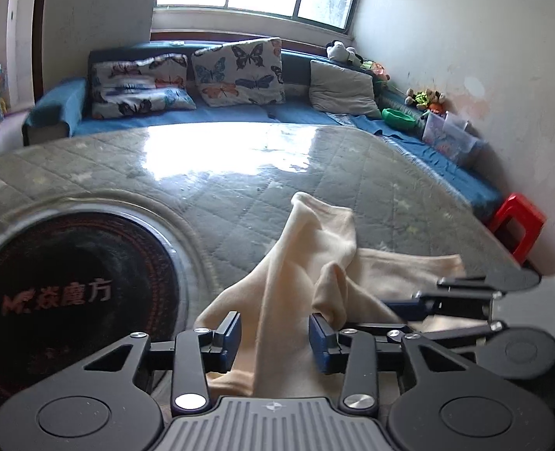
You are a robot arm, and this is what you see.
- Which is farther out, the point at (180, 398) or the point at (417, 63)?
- the point at (417, 63)
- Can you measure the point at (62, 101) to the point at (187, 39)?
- roughly 1.36 meters
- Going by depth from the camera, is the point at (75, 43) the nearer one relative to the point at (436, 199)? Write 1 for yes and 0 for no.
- 0
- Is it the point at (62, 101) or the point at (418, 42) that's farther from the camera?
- the point at (418, 42)
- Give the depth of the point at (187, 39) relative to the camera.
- roughly 1.91 meters
